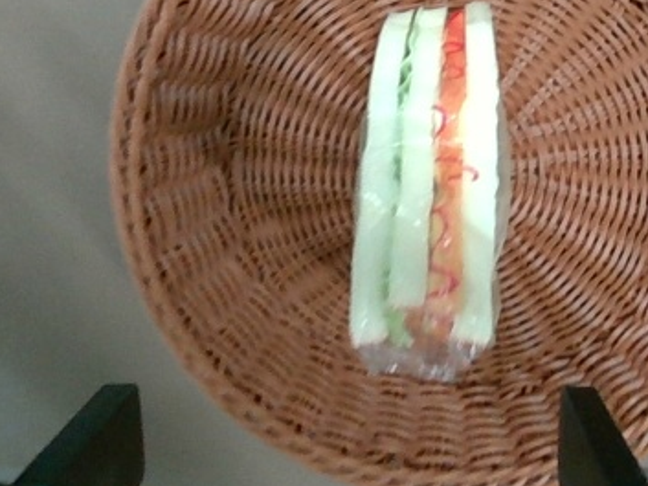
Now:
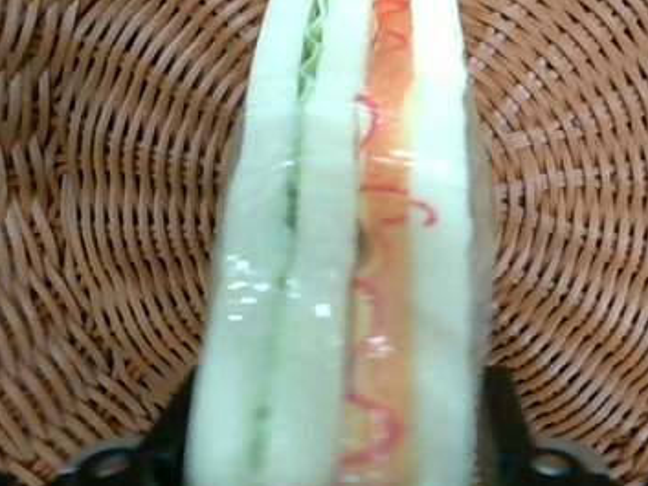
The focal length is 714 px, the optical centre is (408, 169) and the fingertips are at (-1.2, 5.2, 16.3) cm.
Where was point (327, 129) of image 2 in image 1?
[416, 125]
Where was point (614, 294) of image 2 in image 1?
[598, 234]
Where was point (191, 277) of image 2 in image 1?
[317, 219]
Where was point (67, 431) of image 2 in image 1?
[240, 315]
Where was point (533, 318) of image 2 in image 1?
[543, 248]
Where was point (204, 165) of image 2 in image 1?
[329, 145]
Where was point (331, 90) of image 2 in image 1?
[418, 102]
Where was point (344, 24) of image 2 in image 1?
[425, 60]
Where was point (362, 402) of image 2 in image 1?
[437, 269]
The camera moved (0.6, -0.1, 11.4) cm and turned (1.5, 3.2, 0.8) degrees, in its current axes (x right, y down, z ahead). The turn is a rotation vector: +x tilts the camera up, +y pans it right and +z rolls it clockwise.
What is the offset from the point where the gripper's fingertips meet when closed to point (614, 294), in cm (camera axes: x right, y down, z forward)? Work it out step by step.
Match in image 1: (598, 234)
Lens distortion: small
Corrected for the turn = (598, 234) rotated by (-1.5, -3.2, -0.8) degrees = (557, 250)
Disparity in x = 557 - 614 = -57 px
Pixels from centre = 557 - 408 = 149 px
Depth = (focal length · move right - pixels from centre · move ahead) / disparity = (714 · 0.6 - 149 · 11.4) / (-57) = (428.4 - 1698.6) / (-57) = -1270.2 / (-57) = 22.3 cm
Right of the camera = (x - centre x) · depth / focal length = (614 - 408) · 22.3 / 714 = 6.4 cm
Down from the camera = (y - centre y) · depth / focal length = (294 - 169) · 22.3 / 714 = 3.9 cm
Offset = (right, down, depth) - fingertips = (6.4, 3.9, 22.3) - (-1.2, 5.2, 16.3) = (7.6, -1.3, 6.0) cm
Between the fingers? no
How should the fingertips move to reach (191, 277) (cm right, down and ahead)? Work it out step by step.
Match in image 1: (317, 219)
Lens distortion: small
Corrected for the turn = (317, 219) rotated by (-1.5, -3.2, -0.8) degrees = (277, 240)
Disparity in x = 277 - 191 = 86 px
Pixels from centre = 277 - 408 = -131 px
Depth = (focal length · move right - pixels from centre · move ahead) / disparity = (714 · 0.6 - (-131) · 11.4) / 86 = (428.4 - (-1493.4)) / 86 = 1921.8 / 86 = 22.3 cm
Right of the camera = (x - centre x) · depth / focal length = (191 - 408) · 22.3 / 714 = -6.8 cm
Down from the camera = (y - centre y) · depth / focal length = (277 - 169) · 22.3 / 714 = 3.4 cm
Offset = (right, down, depth) - fingertips = (-6.8, 3.4, 22.3) - (-1.2, 5.2, 16.3) = (-5.6, -1.8, 6.0) cm
Between the fingers? no
